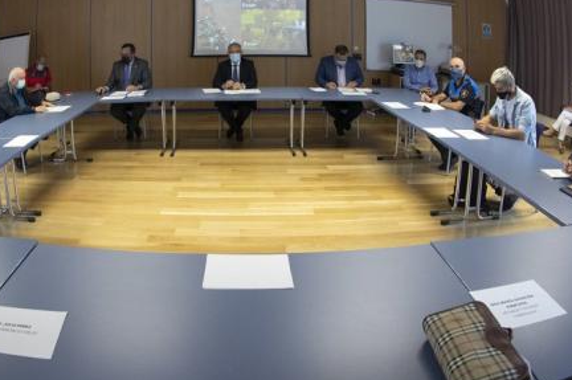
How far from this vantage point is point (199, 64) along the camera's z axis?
8.69 m

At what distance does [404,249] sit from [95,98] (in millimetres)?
5216

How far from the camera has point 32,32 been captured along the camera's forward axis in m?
8.42

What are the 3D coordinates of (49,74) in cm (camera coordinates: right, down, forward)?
(-423, -206, 804)

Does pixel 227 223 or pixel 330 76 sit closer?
pixel 227 223

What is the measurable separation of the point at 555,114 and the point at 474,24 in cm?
237

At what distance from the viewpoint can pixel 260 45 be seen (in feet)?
28.6

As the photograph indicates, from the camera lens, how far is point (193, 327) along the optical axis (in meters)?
1.52

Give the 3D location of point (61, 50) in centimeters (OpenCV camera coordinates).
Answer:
(-426, -263, 852)

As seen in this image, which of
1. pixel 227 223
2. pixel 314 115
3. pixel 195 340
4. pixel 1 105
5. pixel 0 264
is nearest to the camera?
pixel 195 340

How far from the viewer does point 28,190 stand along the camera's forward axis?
487 centimetres

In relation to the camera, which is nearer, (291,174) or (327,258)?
(327,258)

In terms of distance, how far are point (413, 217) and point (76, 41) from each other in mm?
7206

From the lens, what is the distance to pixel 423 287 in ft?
5.90

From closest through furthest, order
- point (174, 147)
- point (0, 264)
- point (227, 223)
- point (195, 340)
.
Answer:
point (195, 340) → point (0, 264) → point (227, 223) → point (174, 147)

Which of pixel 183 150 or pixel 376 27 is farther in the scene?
pixel 376 27

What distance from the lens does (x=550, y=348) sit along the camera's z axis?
1.48m

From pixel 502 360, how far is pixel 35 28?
955 centimetres

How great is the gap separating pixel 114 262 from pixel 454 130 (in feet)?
11.6

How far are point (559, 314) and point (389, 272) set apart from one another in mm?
564

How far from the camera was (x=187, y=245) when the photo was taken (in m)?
3.71

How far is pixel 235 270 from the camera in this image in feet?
6.14

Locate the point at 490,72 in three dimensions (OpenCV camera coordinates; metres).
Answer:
(4.08, -2.38, 9.70)
